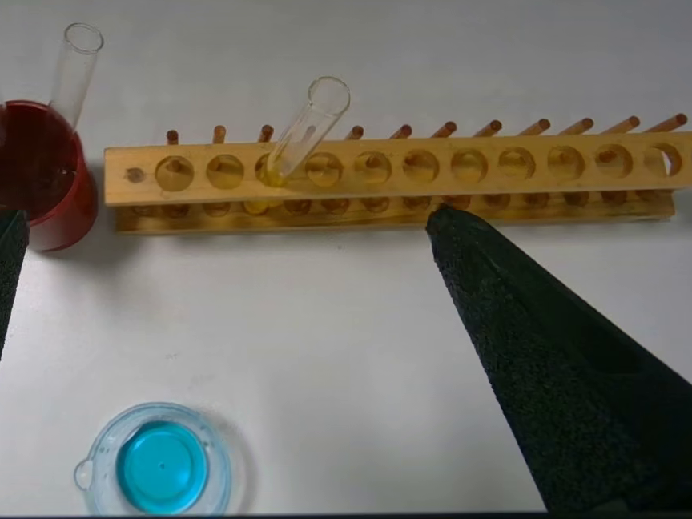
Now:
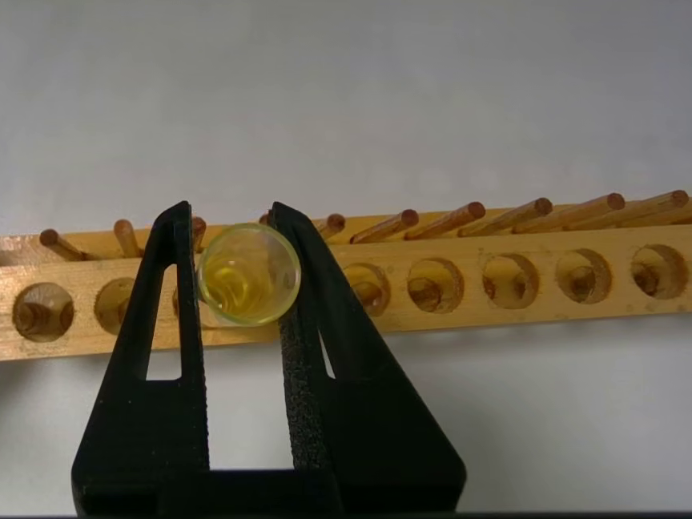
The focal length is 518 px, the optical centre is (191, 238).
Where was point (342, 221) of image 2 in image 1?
[361, 131]
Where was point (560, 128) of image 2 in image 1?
[524, 91]
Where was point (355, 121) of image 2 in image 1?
[372, 82]
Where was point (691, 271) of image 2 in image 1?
[587, 163]
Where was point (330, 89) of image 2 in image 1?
[354, 59]
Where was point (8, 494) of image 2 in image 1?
[123, 326]
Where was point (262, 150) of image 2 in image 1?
[303, 101]
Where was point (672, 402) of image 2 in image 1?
[598, 284]
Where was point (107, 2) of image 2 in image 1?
out of view
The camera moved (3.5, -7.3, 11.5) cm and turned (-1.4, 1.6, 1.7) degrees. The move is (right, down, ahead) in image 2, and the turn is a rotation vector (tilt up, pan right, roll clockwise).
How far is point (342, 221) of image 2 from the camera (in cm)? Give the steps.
Match in image 1: (361, 131)
Lens distortion: small
Without the rotation = (361, 131) rotated by (1.4, -1.6, -1.7) degrees = (343, 114)
Disparity in y = 114 - 221 = -107 px
Pixels from centre = 114 - 238 = -124 px
Depth = (focal length * move down - pixels from centre * move ahead) / disparity = (518 * (-7.3) - (-124) * 11.5) / (-107) = (-3781.4 - (-1426)) / (-107) = -2355.4 / (-107) = 22.0 cm
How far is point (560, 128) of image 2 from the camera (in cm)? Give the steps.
Match in image 1: (524, 91)
Lens distortion: small
Without the rotation = (524, 91) rotated by (1.4, -1.6, -1.7) degrees = (502, 70)
Disparity in x = 502 - 560 = -58 px
Pixels from centre = 502 - 191 = 311 px
Depth = (focal length * move right - pixels from centre * move ahead) / disparity = (518 * 3.5 - 311 * 11.5) / (-58) = (1813 - 3576.5) / (-58) = -1763.5 / (-58) = 30.4 cm
